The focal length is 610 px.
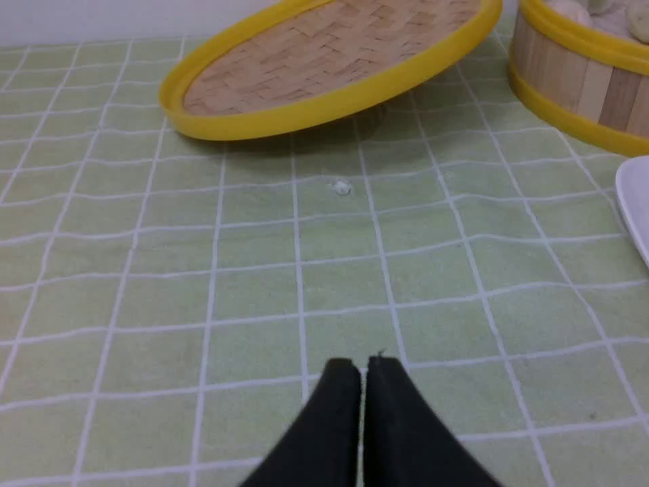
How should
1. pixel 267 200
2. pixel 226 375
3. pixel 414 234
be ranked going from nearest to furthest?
pixel 226 375
pixel 414 234
pixel 267 200

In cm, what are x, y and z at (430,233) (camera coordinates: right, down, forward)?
(6.2, -0.6, 35.6)

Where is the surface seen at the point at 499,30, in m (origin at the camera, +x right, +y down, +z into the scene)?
(0.163, -0.199, 0.567)

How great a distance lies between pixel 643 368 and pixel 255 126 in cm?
24.7

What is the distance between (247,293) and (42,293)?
111 millimetres

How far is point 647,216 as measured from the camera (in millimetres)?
339

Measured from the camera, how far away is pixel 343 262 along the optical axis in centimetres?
34.3

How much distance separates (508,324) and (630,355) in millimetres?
57

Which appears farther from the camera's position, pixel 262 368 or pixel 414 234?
pixel 414 234

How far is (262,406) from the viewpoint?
0.28 m

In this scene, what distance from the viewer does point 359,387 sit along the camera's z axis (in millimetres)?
100

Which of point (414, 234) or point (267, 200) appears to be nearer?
point (414, 234)

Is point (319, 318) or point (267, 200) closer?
point (319, 318)

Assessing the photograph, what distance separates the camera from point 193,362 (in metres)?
0.30

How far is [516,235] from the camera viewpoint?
350mm

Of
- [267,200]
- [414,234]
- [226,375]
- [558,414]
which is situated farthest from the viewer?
[267,200]

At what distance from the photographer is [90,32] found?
1.938ft

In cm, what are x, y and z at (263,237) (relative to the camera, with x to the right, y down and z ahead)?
(-3.6, -0.4, 36.4)

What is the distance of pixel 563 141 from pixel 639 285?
141mm

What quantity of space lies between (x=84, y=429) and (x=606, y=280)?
0.27 meters

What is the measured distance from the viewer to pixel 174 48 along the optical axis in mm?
573

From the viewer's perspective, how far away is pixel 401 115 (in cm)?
46.1

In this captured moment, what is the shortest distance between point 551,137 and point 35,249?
0.34 meters
